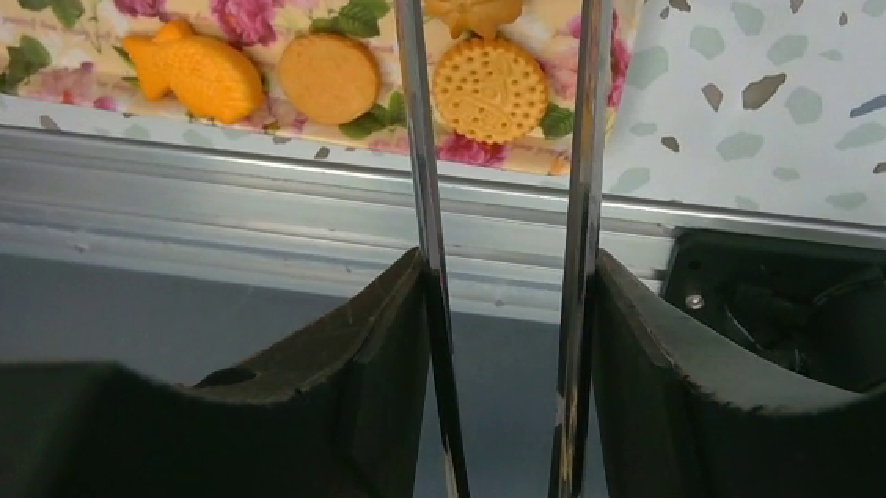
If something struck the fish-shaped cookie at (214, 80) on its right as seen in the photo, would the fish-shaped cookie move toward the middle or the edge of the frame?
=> The edge
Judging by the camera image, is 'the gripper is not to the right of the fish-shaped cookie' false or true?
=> False
